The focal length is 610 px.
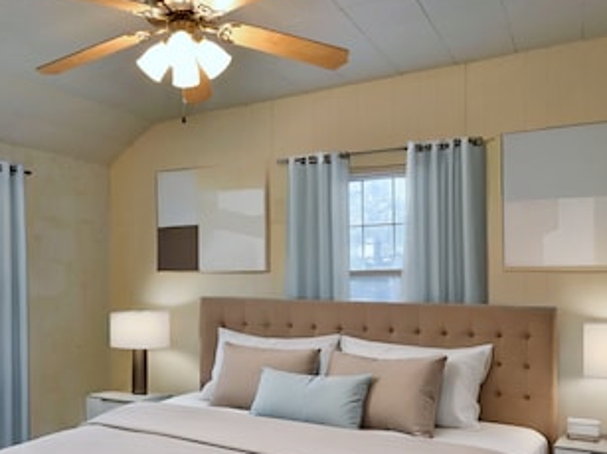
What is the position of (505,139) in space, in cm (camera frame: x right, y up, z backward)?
(116, 51, -387)

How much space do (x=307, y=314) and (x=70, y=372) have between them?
1998 millimetres

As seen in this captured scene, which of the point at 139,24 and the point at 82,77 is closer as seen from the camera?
the point at 139,24

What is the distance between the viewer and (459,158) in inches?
153

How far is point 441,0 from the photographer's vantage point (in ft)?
10.3

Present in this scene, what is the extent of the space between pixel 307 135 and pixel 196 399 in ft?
6.44

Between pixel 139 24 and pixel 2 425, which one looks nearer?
pixel 139 24

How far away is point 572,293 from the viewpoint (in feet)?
12.1

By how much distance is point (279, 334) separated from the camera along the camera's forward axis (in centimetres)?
410

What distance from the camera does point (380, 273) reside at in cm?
411

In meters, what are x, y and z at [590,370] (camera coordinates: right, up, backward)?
(1.43, -0.74, -3.30)

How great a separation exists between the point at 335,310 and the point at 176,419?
4.47ft

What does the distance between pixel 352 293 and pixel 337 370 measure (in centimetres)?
92

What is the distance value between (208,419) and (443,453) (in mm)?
1130

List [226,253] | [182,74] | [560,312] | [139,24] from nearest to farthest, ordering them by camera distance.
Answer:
[182,74] → [139,24] → [560,312] → [226,253]

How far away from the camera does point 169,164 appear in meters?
4.80

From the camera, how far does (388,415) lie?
302cm

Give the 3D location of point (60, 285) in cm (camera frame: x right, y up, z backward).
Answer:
(-189, -45, -446)

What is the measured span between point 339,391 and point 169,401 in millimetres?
1093

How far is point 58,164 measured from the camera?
4487 mm

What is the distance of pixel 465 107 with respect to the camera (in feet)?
13.0

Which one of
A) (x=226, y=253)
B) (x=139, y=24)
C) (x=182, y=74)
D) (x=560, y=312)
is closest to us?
(x=182, y=74)
